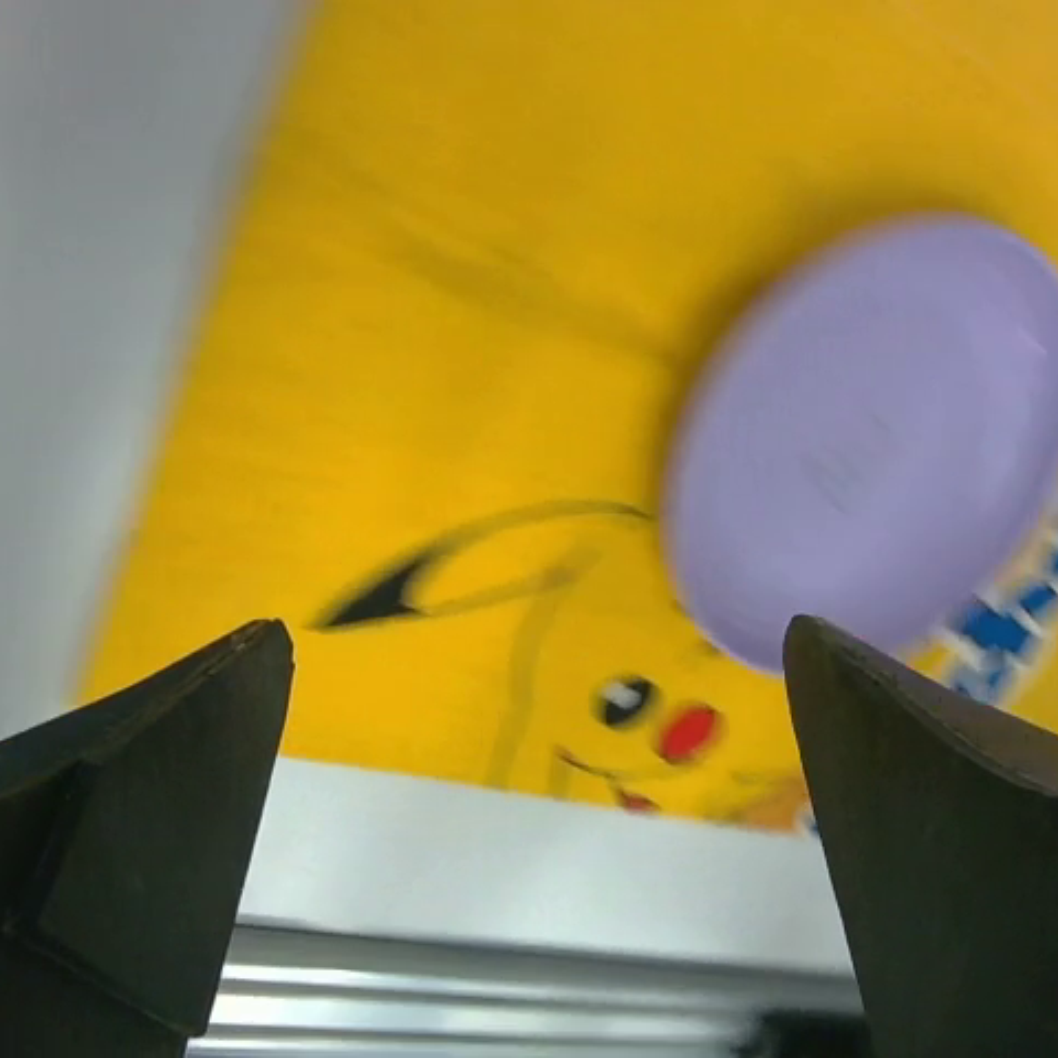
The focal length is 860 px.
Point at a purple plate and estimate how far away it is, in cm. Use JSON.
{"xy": [882, 430], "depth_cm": 35.2}
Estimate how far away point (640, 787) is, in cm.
41.1
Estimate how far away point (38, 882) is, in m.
0.08
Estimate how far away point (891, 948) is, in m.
0.10
